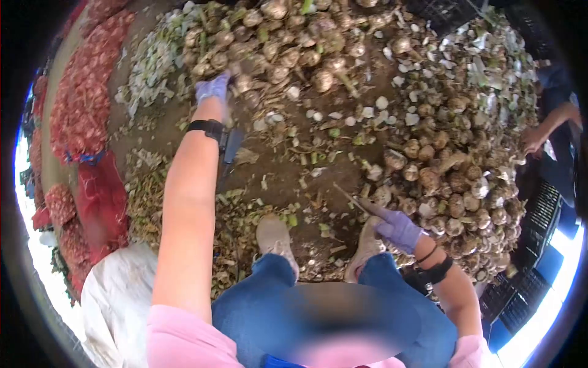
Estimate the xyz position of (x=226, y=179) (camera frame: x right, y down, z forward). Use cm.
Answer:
(-21.4, -0.9, 50.3)

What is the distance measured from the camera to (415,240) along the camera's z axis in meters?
0.294

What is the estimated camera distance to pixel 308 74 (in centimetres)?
38.8

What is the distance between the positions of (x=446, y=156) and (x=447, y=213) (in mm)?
137

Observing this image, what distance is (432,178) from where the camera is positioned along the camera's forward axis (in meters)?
0.347

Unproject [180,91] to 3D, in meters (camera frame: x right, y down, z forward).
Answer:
(-0.370, -0.277, 0.431)

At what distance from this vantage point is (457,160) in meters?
0.305

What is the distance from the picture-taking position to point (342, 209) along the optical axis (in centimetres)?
50.8

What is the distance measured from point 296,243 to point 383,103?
461 millimetres

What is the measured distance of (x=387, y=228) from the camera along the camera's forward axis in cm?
32.3

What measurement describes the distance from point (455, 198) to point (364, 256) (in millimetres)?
277

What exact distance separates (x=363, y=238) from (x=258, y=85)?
498 millimetres

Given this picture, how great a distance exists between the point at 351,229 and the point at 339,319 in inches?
12.07

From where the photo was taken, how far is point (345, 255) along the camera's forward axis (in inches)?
21.91

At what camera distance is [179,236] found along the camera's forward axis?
0.554 feet

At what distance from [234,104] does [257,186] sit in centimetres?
23.1

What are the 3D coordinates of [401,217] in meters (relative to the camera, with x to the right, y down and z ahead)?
(0.194, 0.068, 0.327)

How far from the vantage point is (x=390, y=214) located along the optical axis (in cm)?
33.7
